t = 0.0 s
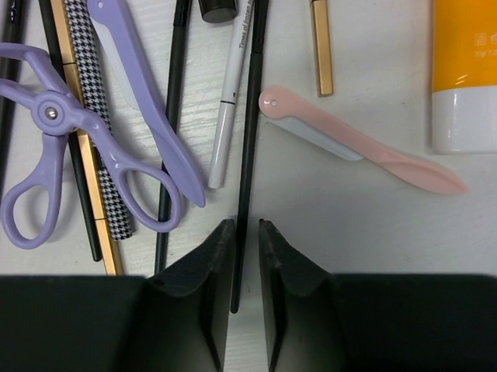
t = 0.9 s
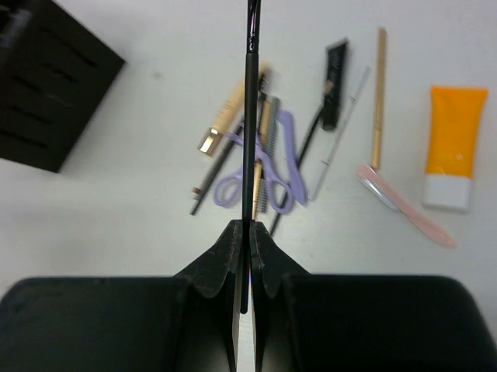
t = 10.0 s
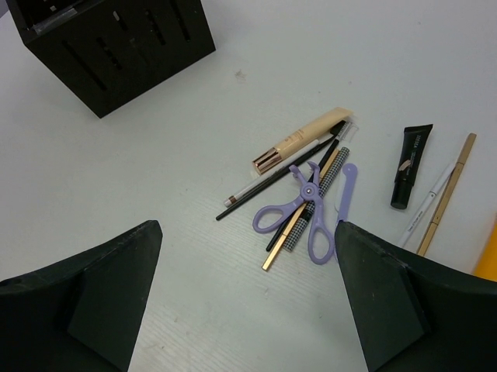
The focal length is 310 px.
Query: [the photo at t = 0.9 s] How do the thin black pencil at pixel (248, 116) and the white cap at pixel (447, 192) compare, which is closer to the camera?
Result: the thin black pencil
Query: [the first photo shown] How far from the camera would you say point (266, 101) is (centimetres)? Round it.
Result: 14 centimeters
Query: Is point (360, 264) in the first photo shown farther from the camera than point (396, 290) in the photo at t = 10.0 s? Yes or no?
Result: yes
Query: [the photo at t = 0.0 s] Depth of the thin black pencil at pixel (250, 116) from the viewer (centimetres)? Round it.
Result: 14 centimeters
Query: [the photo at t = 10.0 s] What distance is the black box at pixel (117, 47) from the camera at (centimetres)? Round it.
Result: 35 centimeters
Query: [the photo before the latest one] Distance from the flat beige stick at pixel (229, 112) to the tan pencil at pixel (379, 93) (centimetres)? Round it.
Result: 15 centimeters
